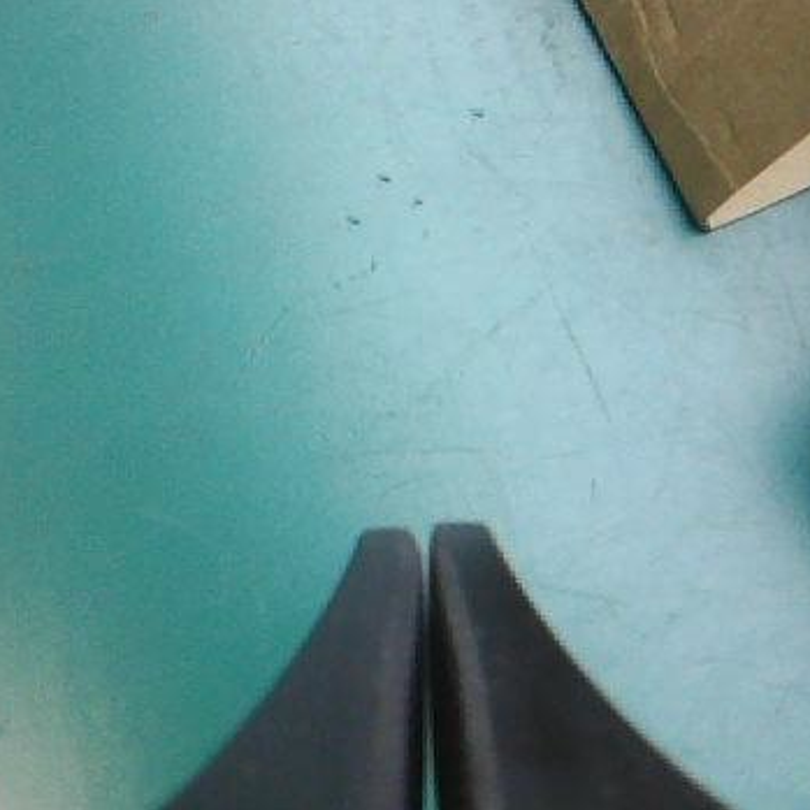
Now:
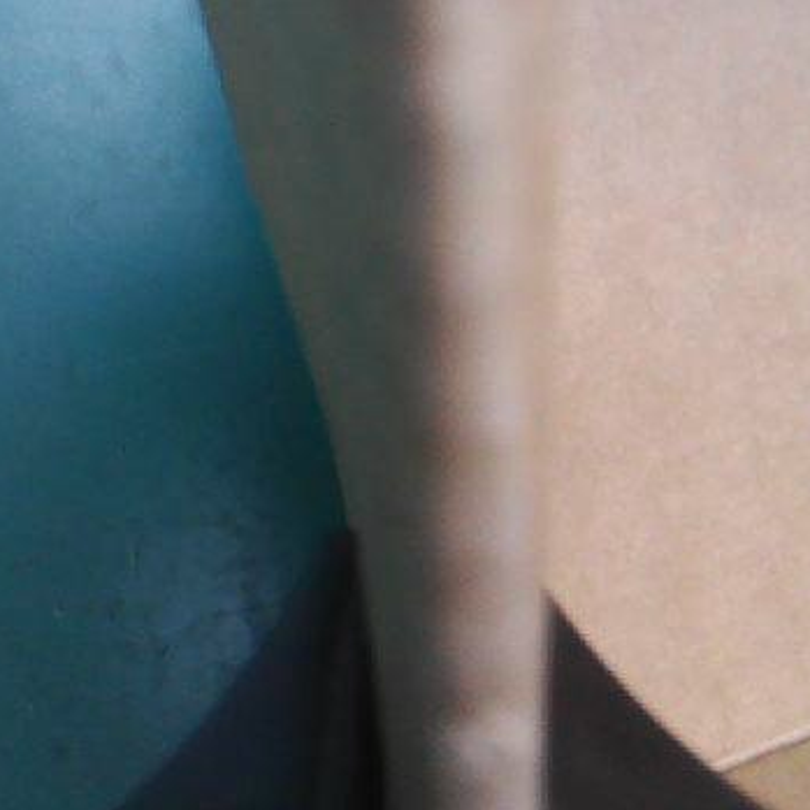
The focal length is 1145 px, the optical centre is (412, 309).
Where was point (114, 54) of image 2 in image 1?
out of view
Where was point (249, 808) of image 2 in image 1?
on the gripper
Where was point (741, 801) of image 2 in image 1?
on the gripper
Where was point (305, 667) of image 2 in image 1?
on the gripper
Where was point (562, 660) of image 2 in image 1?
on the gripper
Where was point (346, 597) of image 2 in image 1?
on the gripper
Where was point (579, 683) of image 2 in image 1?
on the gripper
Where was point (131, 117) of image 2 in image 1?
out of view
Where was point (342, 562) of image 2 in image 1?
on the gripper
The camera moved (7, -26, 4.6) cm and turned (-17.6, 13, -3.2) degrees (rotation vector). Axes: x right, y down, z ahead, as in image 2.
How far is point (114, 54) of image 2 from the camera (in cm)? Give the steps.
Match in image 1: out of view, so can't triangulate
Estimated depth ≈ 22.3 cm
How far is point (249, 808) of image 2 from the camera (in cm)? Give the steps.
Match in image 1: it moves with the camera, so can't triangulate
Estimated depth ≈ 7.0 cm
